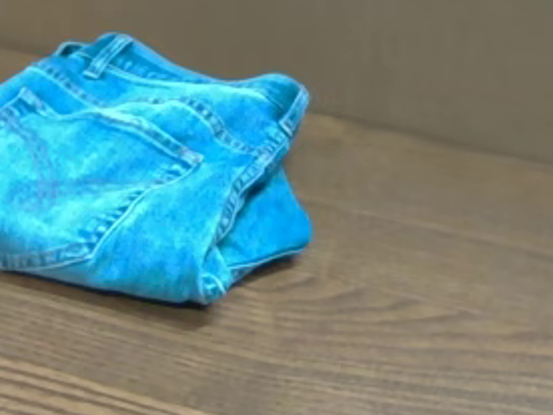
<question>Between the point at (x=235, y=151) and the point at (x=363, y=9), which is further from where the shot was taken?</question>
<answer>Measured from the camera, the farther of the point at (x=363, y=9) and the point at (x=235, y=151) is the point at (x=363, y=9).</answer>
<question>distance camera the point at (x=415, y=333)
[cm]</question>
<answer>In this image, the depth of the point at (x=415, y=333) is roughly 37.3 cm.</answer>
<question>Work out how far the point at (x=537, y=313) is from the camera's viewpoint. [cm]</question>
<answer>The distance between the lens and the point at (x=537, y=313) is 40.4 cm.</answer>
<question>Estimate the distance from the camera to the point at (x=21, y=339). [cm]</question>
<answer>The distance between the camera and the point at (x=21, y=339) comes out to 32.8 cm.</answer>
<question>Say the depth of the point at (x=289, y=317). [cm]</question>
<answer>The point at (x=289, y=317) lies at roughly 37.0 cm from the camera.</answer>
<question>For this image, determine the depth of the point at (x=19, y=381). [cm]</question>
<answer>The estimated depth of the point at (x=19, y=381) from the camera is 30.6 cm.</answer>
